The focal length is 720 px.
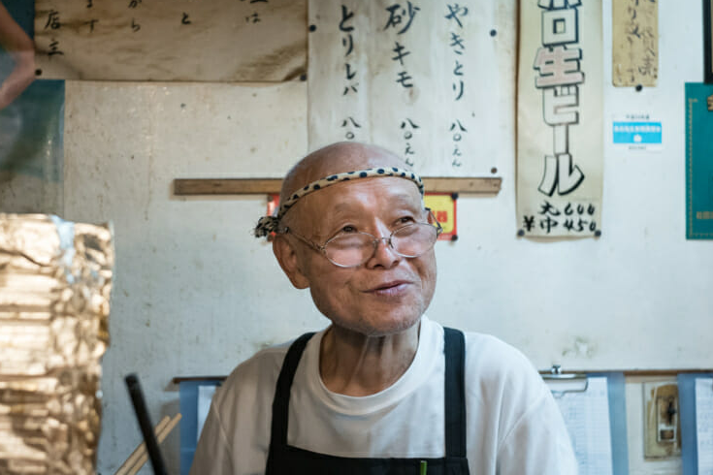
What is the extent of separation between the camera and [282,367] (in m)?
1.84

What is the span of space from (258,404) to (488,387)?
1.86 feet

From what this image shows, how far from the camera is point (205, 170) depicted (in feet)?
7.65

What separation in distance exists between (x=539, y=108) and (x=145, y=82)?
1321 mm

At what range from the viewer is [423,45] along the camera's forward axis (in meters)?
2.41

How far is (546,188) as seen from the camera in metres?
2.47

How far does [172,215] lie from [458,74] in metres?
1.07

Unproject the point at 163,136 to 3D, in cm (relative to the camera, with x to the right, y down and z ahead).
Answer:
(-64, -33, 231)

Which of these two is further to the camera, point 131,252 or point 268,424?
point 131,252

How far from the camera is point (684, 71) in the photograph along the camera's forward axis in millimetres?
2531

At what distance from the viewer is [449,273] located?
2451 millimetres

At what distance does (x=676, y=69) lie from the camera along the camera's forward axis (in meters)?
2.53

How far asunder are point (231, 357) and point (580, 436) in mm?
1185

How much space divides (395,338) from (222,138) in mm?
970

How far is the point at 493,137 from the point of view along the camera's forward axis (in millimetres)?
2450

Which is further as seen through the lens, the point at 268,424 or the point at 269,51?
the point at 269,51

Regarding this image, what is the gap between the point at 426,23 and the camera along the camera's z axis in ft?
7.90

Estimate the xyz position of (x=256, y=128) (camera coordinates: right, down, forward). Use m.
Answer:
(-0.33, -0.36, 2.35)

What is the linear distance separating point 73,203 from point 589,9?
1845mm

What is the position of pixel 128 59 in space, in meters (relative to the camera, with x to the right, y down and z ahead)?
(-0.75, -0.58, 2.28)
